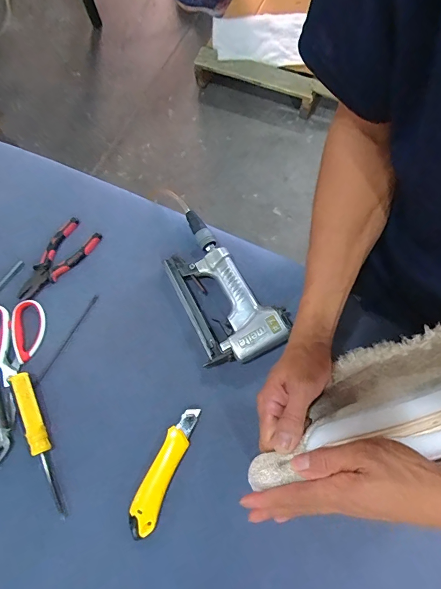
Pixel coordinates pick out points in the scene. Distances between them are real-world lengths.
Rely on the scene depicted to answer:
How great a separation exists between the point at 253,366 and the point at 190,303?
130 mm

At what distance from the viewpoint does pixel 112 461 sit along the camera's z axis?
1.577 ft

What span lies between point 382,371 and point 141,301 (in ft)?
1.163

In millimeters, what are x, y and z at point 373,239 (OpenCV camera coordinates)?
(157, -56, 370)

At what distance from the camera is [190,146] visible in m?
1.496

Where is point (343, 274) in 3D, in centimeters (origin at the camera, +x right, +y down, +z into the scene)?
(12.5, -2.0, 36.5)

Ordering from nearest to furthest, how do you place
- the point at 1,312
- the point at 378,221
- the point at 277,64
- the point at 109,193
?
1. the point at 378,221
2. the point at 1,312
3. the point at 109,193
4. the point at 277,64

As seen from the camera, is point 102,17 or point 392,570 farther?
point 102,17

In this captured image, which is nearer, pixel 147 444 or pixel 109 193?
pixel 147 444

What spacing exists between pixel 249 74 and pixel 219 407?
4.808ft

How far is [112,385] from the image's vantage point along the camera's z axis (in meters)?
0.519

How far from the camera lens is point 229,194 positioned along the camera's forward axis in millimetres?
1441

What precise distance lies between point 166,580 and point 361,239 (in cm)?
46.5

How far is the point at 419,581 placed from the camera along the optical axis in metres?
0.447

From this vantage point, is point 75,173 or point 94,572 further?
point 75,173

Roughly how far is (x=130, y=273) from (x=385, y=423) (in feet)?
1.347

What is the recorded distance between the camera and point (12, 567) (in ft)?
1.491

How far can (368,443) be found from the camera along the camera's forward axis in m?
0.288

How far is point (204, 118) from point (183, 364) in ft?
4.306

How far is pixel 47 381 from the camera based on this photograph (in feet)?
1.724

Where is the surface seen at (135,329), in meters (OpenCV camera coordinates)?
(-0.130, 0.054, 0.548)

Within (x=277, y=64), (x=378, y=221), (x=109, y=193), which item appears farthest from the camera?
(x=277, y=64)

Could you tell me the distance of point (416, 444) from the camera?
308 mm
